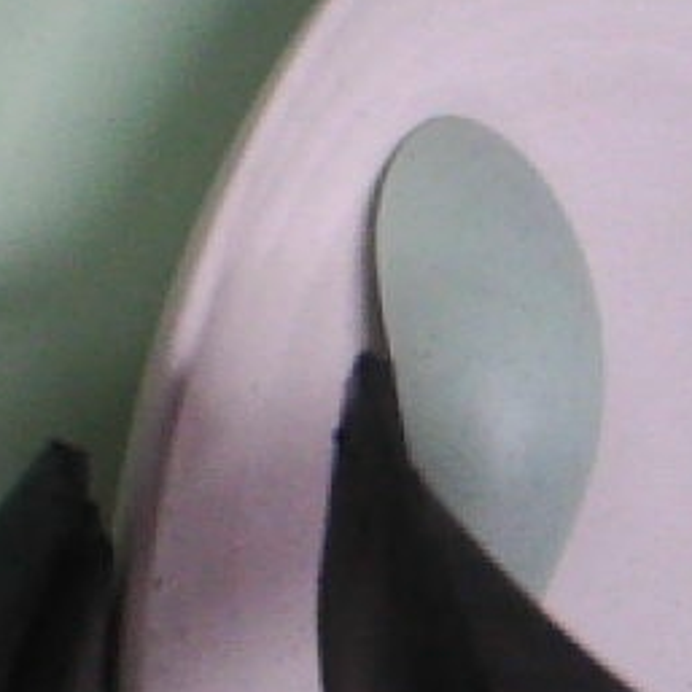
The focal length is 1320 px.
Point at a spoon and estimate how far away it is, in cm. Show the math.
Pixel: (488, 300)
Endpoints: (447, 118), (547, 584)
Span in pixels = sqrt((547 - 447)^2 + (584 - 118)^2) = 477 px
Real span: about 6.5 cm
Depth = focal length * real span / span in pixels = 1320 * 6.5 / 477 = 18.0 cm
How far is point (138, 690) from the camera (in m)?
0.136
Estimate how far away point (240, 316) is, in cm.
15.5
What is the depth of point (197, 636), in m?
0.149
